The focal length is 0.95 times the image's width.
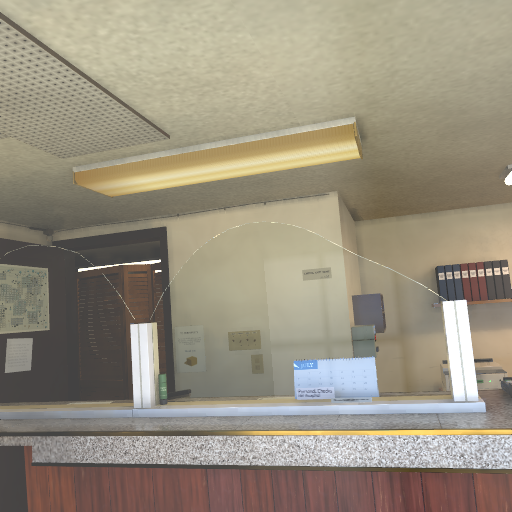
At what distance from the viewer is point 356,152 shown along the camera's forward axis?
1.997 meters

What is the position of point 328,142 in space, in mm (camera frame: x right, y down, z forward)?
(276, -431, 1853)

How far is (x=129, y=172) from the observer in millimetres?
2071

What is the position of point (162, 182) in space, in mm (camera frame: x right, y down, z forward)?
(-426, -335, 2222)

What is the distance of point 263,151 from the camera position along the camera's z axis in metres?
1.916

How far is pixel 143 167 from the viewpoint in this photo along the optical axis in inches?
80.50

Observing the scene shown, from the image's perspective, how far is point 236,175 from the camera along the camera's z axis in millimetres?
2198

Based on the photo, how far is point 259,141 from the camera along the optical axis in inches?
75.21

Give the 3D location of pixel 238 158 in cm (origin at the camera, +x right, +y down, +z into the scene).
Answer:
(-7.0, -39.2, 196.1)

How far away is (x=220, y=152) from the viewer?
1952mm

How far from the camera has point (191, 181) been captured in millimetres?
2240

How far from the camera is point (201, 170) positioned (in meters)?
2.084
